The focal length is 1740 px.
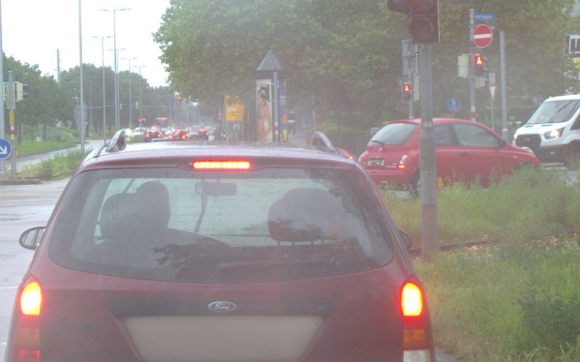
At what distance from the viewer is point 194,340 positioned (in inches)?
238

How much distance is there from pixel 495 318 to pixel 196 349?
18.9ft

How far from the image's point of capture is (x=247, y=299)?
6.08 m

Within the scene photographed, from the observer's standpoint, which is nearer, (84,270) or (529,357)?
(84,270)

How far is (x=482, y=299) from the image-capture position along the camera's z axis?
12.4 meters

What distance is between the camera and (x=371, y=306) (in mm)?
6100

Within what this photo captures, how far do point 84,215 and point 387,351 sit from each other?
116cm

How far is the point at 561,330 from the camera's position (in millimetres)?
9716

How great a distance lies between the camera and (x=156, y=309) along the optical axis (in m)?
6.09

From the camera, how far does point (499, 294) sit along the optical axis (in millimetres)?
12341

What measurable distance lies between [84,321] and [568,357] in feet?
14.4

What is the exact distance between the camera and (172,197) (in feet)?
20.1

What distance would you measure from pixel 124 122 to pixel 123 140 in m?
0.07

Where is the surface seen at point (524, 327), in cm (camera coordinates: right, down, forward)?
(145, 90, 1089)

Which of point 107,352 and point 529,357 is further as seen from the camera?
point 529,357

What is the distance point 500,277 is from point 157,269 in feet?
25.3

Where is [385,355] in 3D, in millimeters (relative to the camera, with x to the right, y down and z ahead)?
(333, 609, 6139)

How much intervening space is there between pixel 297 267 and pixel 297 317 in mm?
181

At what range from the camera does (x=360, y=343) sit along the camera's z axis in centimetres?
612

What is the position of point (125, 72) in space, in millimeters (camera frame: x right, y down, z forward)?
(-584, -384, 6171)

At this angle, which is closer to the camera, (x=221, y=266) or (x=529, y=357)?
(x=221, y=266)
